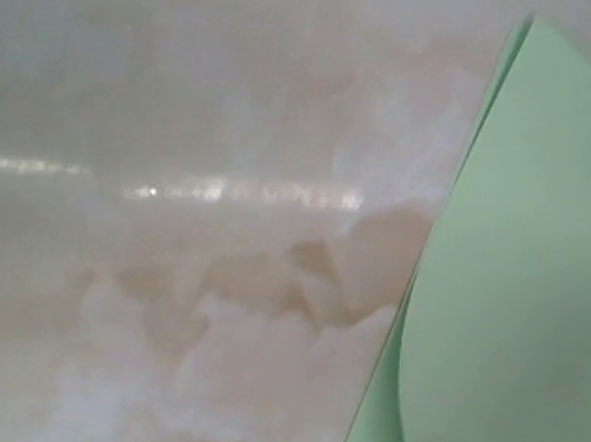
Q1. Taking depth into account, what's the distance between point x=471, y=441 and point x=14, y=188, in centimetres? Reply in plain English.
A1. About 13.1 centimeters, straight-line.

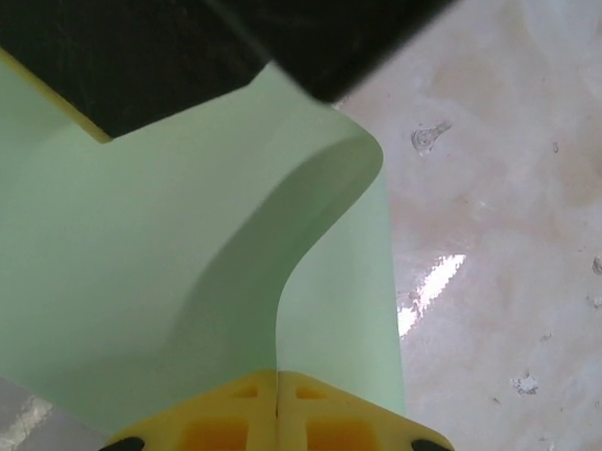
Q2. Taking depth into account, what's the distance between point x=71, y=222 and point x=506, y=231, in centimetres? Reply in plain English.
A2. About 11.8 centimeters, straight-line.

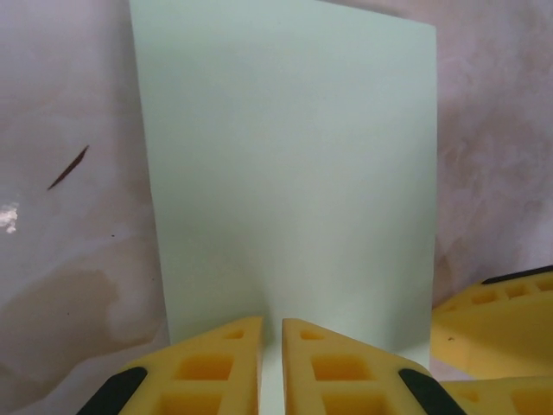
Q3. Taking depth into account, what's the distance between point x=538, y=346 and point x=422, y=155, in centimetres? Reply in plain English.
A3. About 7.9 centimeters, straight-line.

